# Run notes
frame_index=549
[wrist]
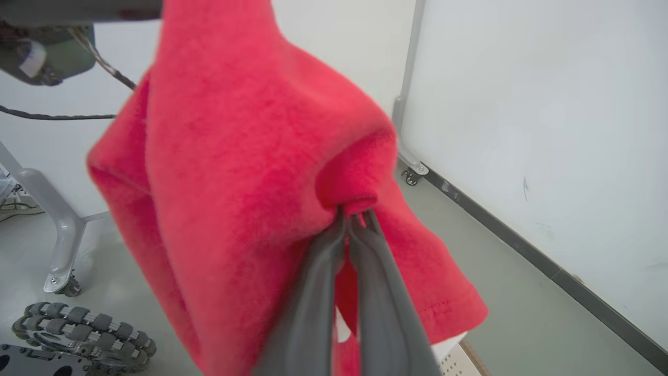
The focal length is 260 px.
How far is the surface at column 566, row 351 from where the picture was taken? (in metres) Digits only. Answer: 0.489
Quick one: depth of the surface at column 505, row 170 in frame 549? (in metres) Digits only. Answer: 0.641
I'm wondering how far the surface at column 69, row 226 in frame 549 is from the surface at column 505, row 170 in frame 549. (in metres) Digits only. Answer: 1.093
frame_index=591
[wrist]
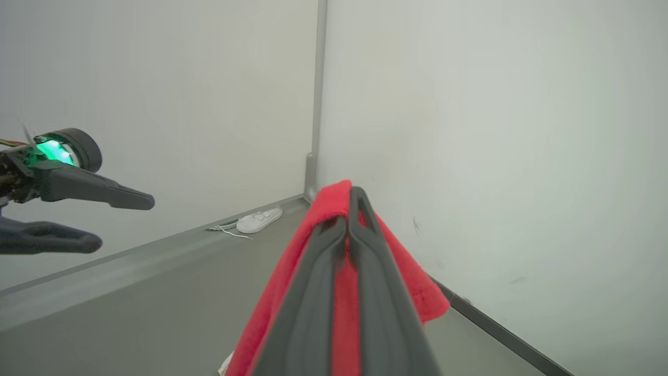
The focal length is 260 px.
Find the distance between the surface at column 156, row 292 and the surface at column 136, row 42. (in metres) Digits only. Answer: 0.598
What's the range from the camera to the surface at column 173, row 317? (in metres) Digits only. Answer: 0.609
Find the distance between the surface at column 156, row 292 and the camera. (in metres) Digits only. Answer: 0.662
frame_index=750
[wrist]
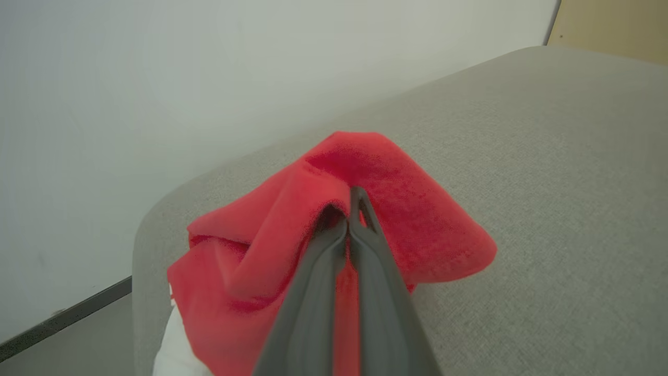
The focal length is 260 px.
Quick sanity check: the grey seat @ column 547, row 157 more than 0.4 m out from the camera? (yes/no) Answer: No
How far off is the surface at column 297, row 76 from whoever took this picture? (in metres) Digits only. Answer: 0.573
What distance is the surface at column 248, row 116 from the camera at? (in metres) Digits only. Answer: 0.573
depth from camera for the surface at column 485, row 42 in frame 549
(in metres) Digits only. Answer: 0.588
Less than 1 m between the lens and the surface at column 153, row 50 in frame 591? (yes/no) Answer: Yes
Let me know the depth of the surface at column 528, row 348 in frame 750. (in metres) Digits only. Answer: 0.151
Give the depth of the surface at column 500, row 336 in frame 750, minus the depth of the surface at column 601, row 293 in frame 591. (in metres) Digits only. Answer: -0.291
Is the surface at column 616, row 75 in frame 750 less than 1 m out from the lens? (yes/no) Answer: Yes
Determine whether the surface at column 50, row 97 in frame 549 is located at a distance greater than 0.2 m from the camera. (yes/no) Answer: Yes
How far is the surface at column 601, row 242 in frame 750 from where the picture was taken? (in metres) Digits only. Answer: 0.201
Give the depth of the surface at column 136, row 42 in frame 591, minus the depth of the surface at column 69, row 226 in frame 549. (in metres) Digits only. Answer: -0.094
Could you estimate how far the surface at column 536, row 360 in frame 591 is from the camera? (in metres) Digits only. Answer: 0.572
